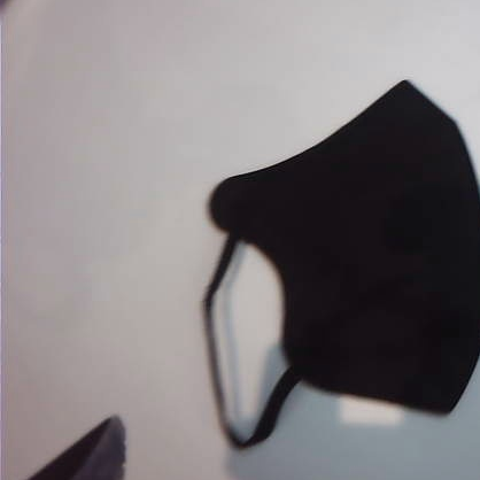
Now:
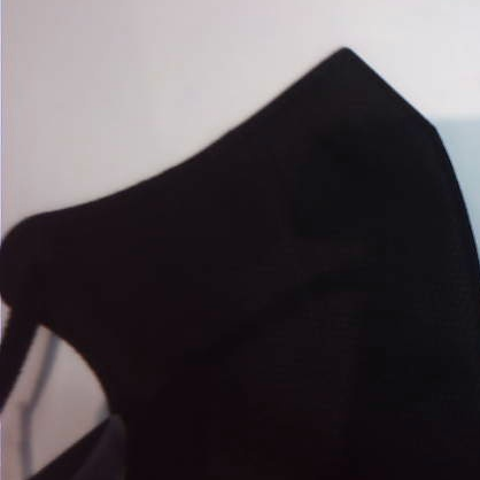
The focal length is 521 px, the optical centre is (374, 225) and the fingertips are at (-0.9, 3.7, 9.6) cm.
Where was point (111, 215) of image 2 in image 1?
[275, 176]
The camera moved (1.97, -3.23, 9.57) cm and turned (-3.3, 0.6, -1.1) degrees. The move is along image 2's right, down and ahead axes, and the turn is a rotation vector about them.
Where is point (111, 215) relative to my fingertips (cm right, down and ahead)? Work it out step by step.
In image 1: (275, 176)
Lens distortion: small
With the camera's turn undone = (275, 176) rotated by (3.3, -0.6, 1.1) degrees = (270, 143)
Disparity in x = 270 - 111 = 159 px
Pixels from centre = 270 - 374 = -104 px
Depth = (focal length * move right - pixels from centre * move ahead) / disparity = (521 * 1.97 - (-104) * 9.57) / 159 = (1026.37 - (-995.28)) / 159 = 2021.65 / 159 = 12.7 cm
Right of the camera = (x - centre x) * depth / focal length = (111 - 374) * 12.7 / 521 = -6.4 cm
Down from the camera = (y - centre y) * depth / focal length = (215 - 225) * 12.7 / 521 = -0.2 cm
From the fingertips = (right, down, depth) - fingertips = (-6.4, -0.2, 12.7) - (-0.9, 3.7, 9.6) = (-5.5, -3.9, 3.1) cm
Is that point where the fingertips would close? no
